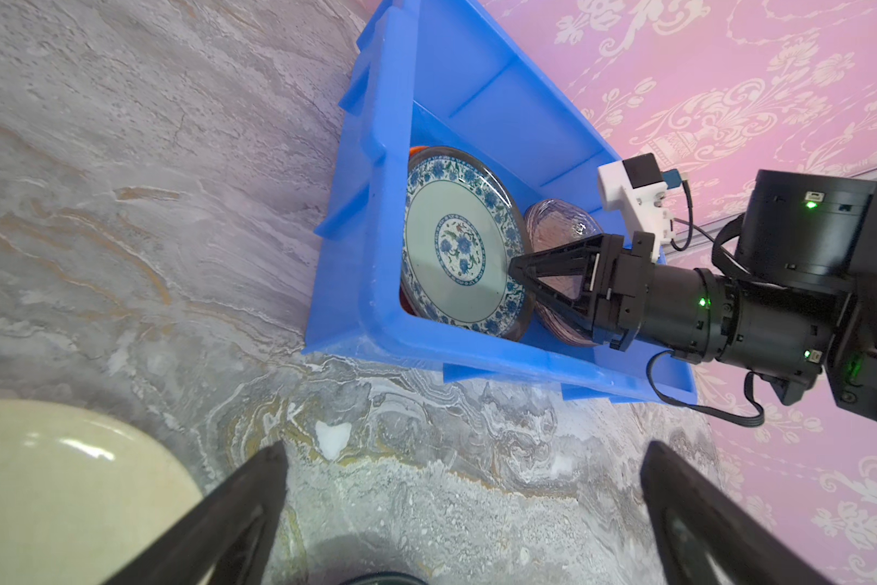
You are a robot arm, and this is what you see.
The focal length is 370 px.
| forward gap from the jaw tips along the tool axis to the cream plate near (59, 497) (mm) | 14 |
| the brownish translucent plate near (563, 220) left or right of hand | right |
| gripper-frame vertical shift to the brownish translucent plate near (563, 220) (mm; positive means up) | -62 |
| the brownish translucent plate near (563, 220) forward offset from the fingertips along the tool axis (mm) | 310 |
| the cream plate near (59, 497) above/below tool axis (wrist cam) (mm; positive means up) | -37 |
